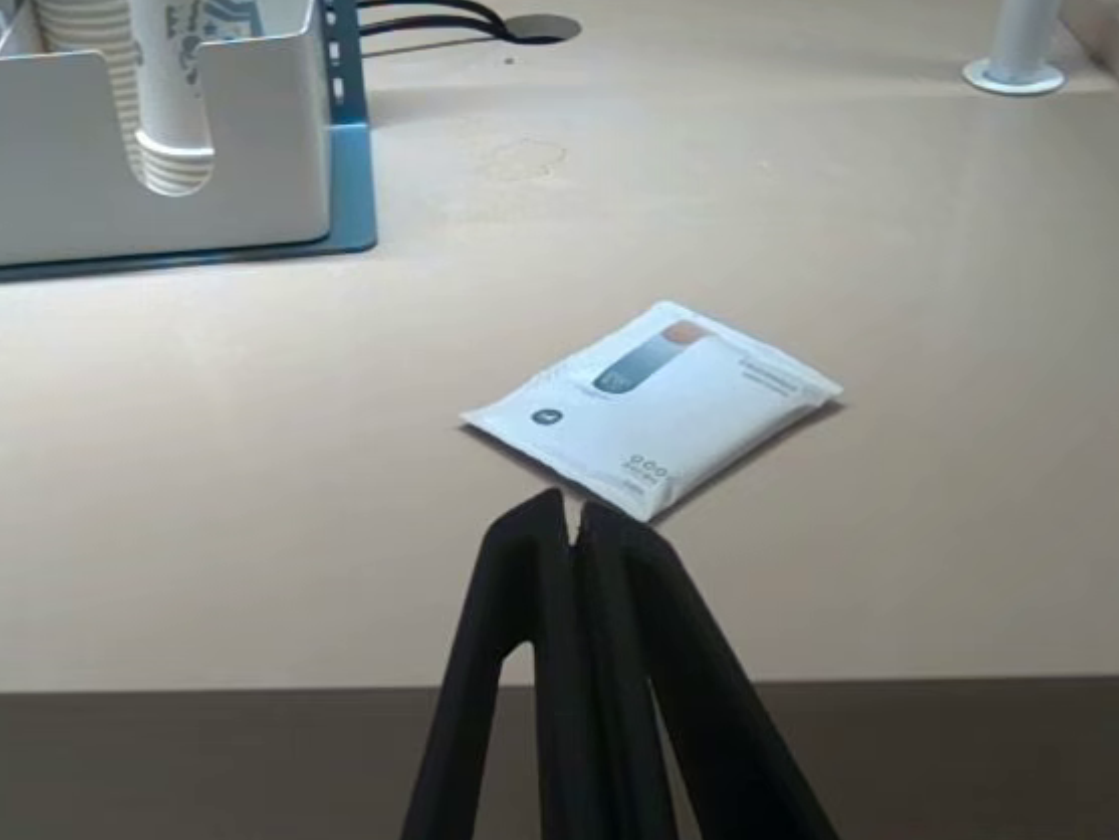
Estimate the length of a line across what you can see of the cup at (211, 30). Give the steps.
Real size ~ 5.9 cm
Edges: (134, 38), (262, 25)
Size in pixels = sqrt((262 - 134)**2 + (38 - 25)**2) = 129 px
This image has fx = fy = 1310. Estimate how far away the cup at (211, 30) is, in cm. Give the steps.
Distance = focal length * real size / size in pixels = 1310 * 5.9 / 129 = 59.9 cm
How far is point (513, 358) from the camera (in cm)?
58.4
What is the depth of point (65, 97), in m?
0.607
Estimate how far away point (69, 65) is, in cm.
59.6
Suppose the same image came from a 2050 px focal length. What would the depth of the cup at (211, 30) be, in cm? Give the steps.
Distance = focal length * real size / size in pixels = 2050 * 5.9 / 129 = 93.8 cm
